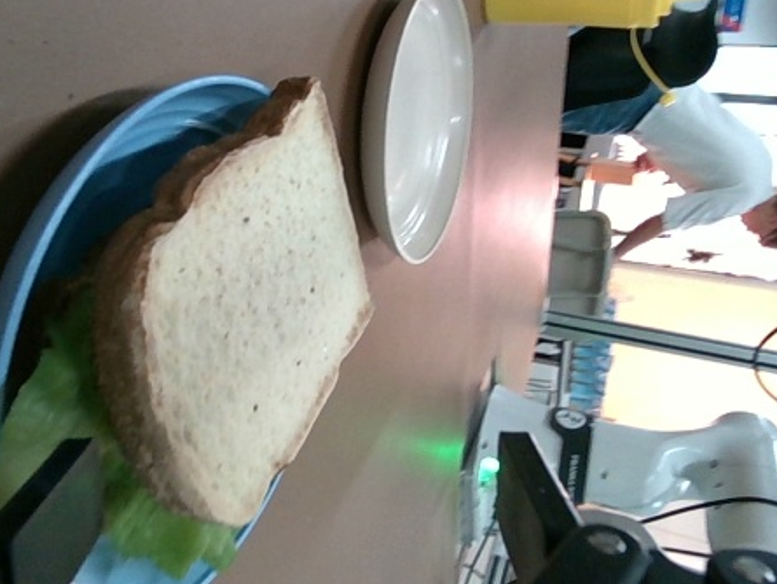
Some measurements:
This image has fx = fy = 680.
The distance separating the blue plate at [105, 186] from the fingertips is 11.1 centimeters.
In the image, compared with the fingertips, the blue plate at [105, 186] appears higher.
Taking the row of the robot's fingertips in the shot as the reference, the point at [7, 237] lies above it.
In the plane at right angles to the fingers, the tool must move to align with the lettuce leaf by 6.3 centimeters to the left and 0.8 centimeters up.
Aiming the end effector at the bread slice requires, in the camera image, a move up.
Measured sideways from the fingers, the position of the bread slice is 2.4 centimeters to the left.
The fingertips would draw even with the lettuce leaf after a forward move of 0.9 centimeters.
